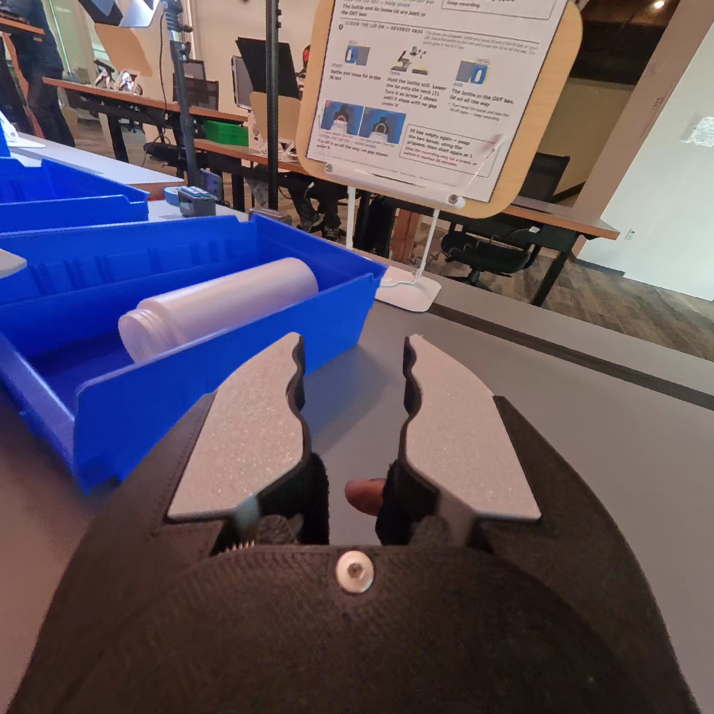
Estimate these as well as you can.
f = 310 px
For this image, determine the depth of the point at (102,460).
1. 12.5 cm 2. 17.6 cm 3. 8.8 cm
2
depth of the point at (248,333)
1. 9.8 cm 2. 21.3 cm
2
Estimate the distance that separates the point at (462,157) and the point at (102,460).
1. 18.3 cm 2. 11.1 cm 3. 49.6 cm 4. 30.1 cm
3
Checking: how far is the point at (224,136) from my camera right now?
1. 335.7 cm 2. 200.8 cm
2
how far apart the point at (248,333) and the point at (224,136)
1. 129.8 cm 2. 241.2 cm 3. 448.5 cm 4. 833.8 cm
2
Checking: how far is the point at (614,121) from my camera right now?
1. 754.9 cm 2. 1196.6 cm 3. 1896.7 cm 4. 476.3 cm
4
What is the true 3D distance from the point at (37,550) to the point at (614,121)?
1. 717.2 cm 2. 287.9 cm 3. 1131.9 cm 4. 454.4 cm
1
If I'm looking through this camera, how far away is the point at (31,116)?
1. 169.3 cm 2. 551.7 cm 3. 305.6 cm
3
